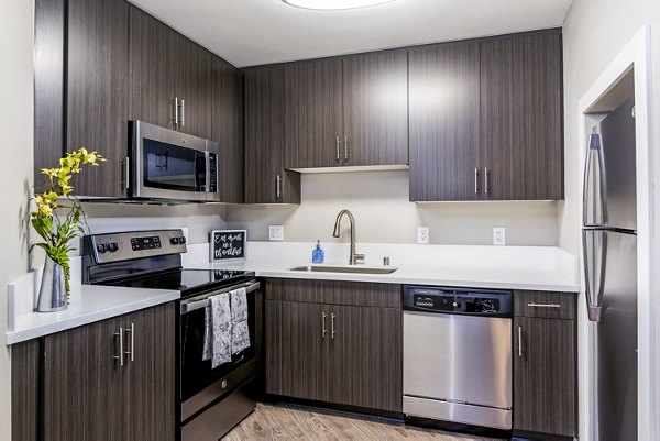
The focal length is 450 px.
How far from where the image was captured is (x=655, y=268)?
48.9 inches

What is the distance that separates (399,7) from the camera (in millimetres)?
2326

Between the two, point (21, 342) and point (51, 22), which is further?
point (51, 22)

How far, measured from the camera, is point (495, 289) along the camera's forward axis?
2393 millimetres

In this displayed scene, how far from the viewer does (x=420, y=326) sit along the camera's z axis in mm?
2518

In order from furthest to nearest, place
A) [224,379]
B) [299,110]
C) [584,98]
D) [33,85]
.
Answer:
[299,110], [224,379], [584,98], [33,85]

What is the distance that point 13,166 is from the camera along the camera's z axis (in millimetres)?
1542

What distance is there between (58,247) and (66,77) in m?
0.73

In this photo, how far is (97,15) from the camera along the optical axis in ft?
6.77

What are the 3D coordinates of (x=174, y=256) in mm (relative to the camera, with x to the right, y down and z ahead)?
(-993, 231, 2895)

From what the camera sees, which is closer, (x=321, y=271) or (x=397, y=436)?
(x=397, y=436)

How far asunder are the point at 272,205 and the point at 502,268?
5.64 ft

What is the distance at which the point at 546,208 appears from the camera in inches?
113

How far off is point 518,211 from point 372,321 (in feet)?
3.95

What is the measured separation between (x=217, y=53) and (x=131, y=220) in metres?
1.22

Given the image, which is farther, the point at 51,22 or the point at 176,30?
the point at 176,30

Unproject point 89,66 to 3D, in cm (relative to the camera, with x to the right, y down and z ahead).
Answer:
(-107, -68, 202)

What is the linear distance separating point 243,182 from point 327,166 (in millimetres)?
638

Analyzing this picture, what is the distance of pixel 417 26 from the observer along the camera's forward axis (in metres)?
2.59

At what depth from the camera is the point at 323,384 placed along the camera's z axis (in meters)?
2.74

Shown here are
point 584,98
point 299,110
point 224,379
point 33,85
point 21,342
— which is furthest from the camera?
point 299,110

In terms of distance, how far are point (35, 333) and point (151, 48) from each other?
1.58m

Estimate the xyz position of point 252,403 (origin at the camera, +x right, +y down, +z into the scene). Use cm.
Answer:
(-48, 112, 278)
